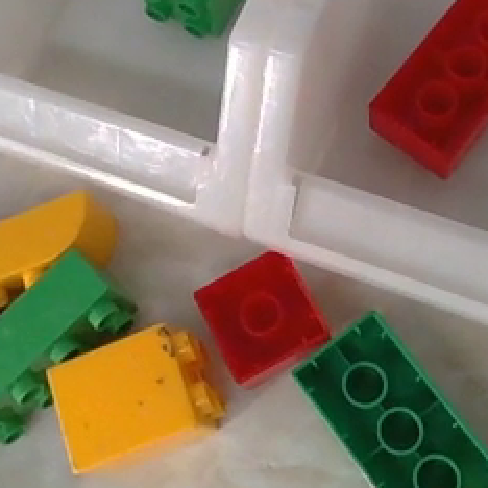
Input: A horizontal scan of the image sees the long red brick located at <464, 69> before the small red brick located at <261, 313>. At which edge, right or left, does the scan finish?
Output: left
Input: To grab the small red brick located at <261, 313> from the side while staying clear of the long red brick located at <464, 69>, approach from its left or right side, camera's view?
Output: left
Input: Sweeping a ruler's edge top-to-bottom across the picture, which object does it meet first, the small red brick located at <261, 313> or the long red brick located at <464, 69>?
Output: the long red brick
